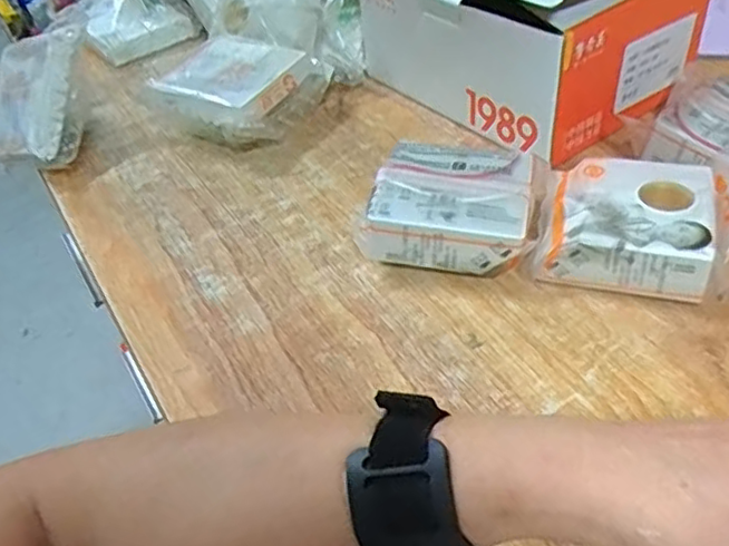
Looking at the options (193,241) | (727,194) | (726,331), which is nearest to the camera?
(726,331)

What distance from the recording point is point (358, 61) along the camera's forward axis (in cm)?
57.3

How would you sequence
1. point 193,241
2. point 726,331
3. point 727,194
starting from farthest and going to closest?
point 193,241
point 727,194
point 726,331

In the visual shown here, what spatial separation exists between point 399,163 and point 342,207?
0.204 ft

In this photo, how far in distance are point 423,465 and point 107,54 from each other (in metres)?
0.53

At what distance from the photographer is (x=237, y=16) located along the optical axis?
54.6 centimetres

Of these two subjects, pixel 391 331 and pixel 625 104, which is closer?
pixel 391 331

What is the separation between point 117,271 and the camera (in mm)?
425

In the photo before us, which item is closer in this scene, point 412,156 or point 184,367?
point 184,367

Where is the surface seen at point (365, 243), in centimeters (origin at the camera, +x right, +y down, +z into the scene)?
(0.0, -1.7, 39.3)

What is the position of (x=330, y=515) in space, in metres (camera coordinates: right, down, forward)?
(-0.012, 0.083, 0.235)

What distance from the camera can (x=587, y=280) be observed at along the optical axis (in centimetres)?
37.6

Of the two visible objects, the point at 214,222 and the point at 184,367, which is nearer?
the point at 184,367

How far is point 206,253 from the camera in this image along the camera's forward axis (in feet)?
1.42

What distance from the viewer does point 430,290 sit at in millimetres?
393

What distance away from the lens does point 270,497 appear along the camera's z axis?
0.792 ft

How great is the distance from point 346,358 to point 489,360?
0.245 feet

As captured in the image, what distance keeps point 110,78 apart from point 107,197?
19.0 centimetres

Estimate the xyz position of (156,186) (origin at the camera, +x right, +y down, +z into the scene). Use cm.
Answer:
(-14.9, -6.2, 49.4)

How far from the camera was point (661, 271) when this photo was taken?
0.36 meters

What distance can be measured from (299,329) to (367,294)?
0.04 m

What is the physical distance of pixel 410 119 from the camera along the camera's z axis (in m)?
0.54

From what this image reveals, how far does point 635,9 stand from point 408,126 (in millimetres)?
175
